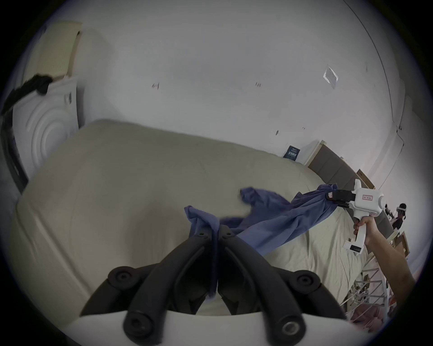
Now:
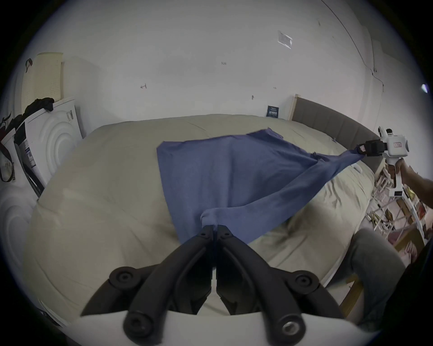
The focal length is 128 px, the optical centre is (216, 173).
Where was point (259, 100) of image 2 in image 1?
[281, 137]
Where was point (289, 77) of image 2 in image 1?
[321, 120]
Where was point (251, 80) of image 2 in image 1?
[282, 113]
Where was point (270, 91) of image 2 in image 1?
[298, 130]
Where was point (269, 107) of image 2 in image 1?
[290, 147]
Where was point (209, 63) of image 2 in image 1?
[241, 80]
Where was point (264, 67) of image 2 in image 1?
[300, 102]
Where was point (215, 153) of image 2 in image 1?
hidden
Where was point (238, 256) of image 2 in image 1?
on the gripper
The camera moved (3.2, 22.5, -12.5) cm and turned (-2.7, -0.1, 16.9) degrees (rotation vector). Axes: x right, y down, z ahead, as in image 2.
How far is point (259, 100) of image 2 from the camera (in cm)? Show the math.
In image 1: (281, 137)
Lens distortion: too large to triangulate
Depth by eye ~ 112.6 cm
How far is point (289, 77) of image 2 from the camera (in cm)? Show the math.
In image 1: (321, 120)
Lens distortion: too large to triangulate
Depth by eye ~ 102.5 cm
